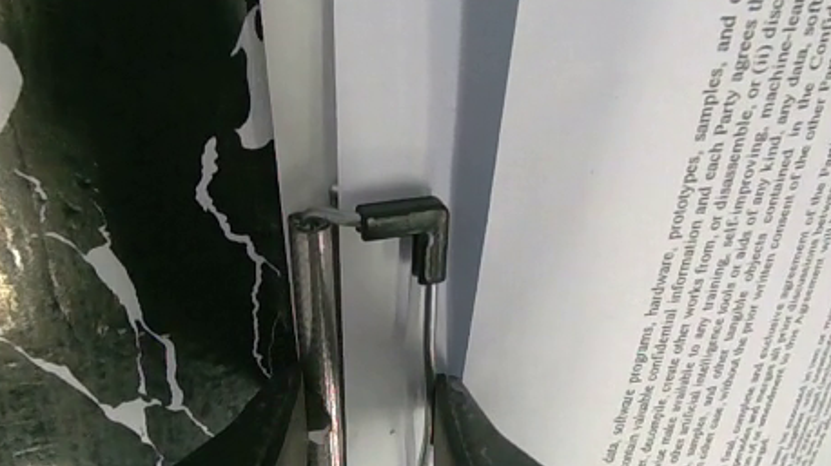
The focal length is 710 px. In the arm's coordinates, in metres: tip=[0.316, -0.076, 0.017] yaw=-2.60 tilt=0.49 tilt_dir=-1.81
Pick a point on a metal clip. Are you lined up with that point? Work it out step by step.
Metal clip: pixel (421, 218)
Going straight down, the gripper lands at: (376, 390)
Gap right in the picture ~ 0.006 m
Gap up in the picture ~ 0.042 m
Picture right, in the arm's axes = (cos(yaw), sin(yaw)) = (cos(-2.60), sin(-2.60)) = (-0.857, -0.516)
Picture up, in the arm's axes = (-sin(yaw), cos(yaw)) = (0.516, -0.857)
Move = gap right * picture right + gap up * picture up = 0.006 * (-0.857, -0.516) + 0.042 * (0.516, -0.857) = (0.017, -0.039) m
Target = tip + move = (0.316, -0.076) + (0.017, -0.039) = (0.333, -0.115) m
Length of the move = sqrt(0.017**2 + (-0.039)**2) = 0.043 m
Lined up (within 0.02 m)? 0.043 >= 0.02, so no
